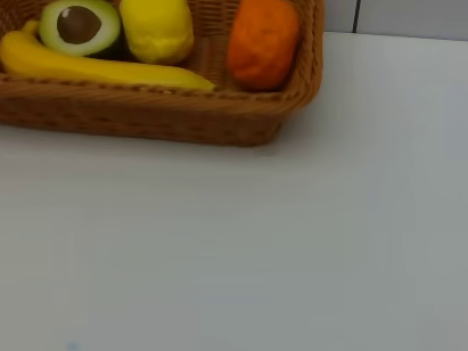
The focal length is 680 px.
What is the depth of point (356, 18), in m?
0.669
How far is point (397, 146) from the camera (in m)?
0.569
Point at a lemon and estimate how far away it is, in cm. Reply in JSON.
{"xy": [153, 8], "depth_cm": 55.1}
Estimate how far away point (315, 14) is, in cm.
57.5
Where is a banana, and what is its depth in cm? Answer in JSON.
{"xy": [24, 56], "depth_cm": 54.2}
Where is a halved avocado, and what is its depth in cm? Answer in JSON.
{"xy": [80, 25], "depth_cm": 55.8}
